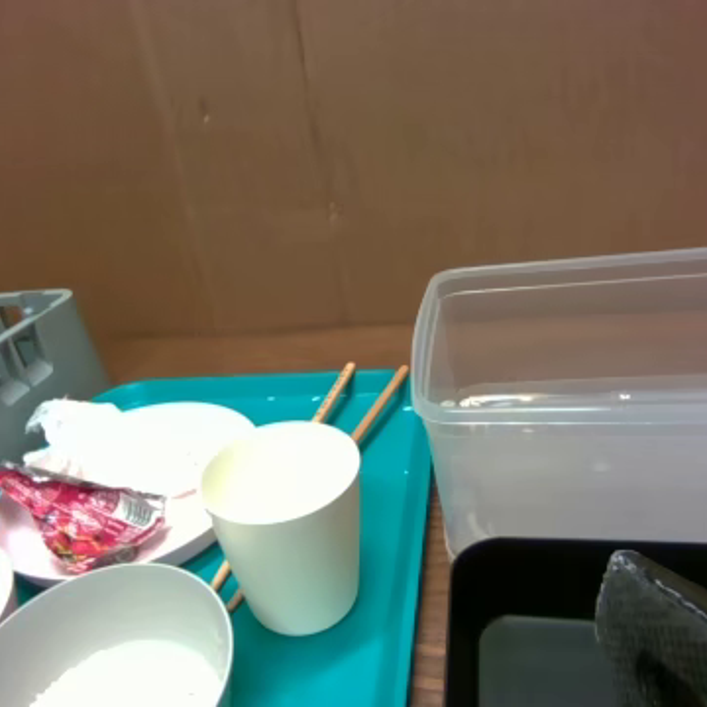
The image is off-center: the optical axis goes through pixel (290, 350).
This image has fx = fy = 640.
### If the camera's axes are x forward, y right, z up, what are the coordinates of the cup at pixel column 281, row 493 relative to the camera, in millimetres?
(338, -5, -76)

